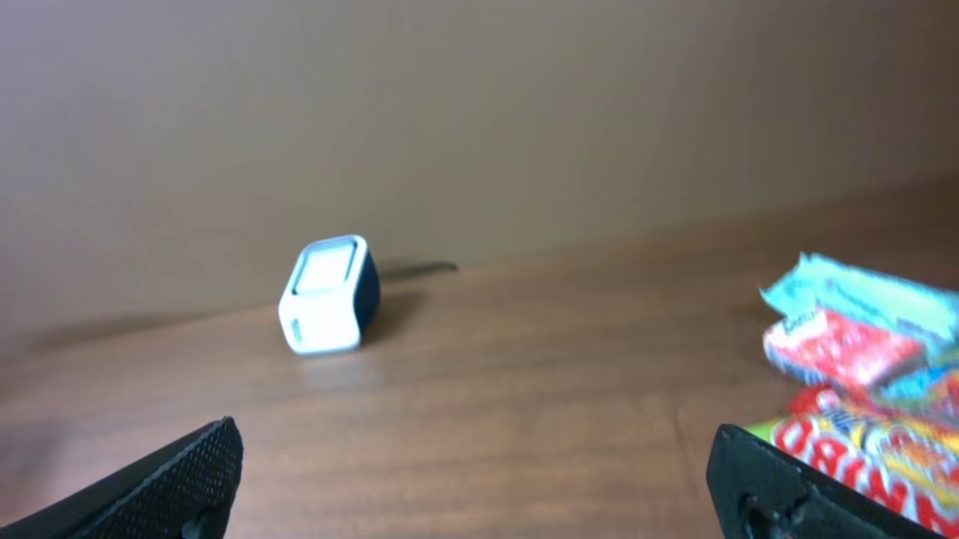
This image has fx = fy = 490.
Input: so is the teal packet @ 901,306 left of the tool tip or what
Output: no
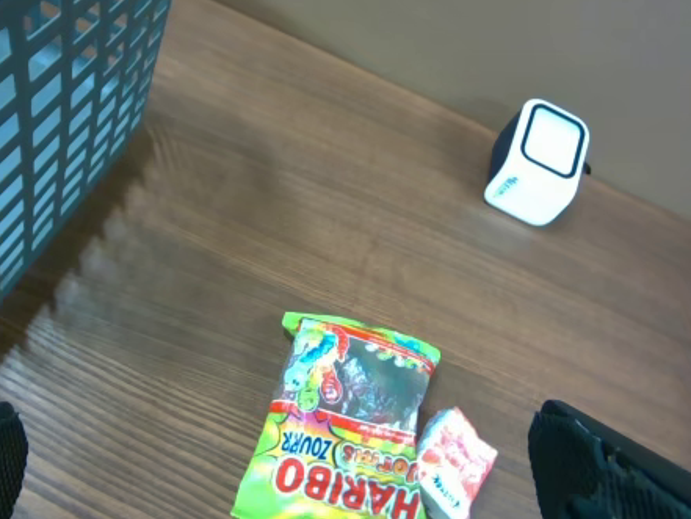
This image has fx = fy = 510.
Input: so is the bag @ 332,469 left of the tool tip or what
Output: no
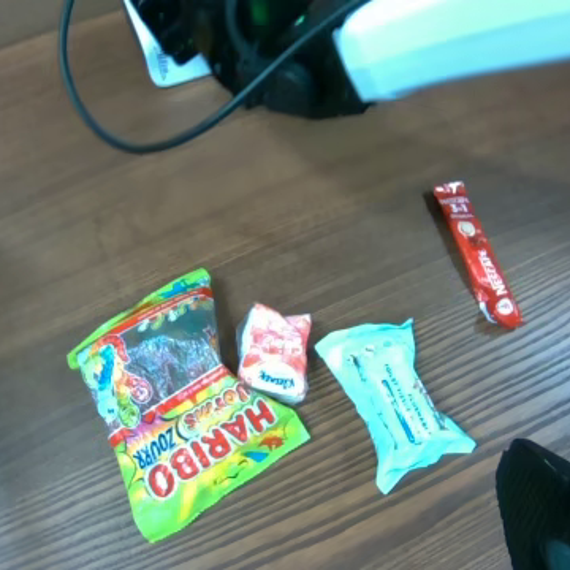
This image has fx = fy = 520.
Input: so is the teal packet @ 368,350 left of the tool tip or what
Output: no
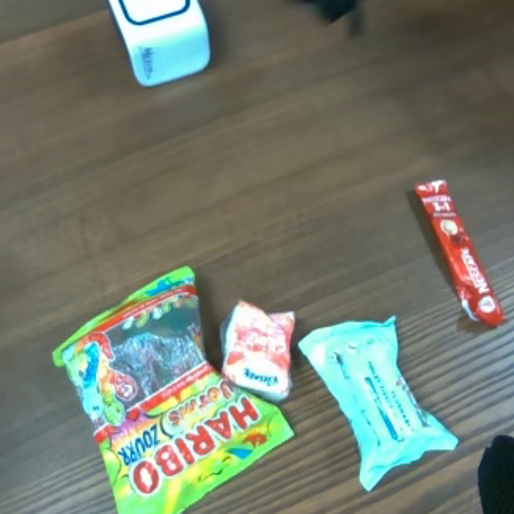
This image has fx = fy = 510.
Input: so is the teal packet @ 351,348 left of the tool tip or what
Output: no
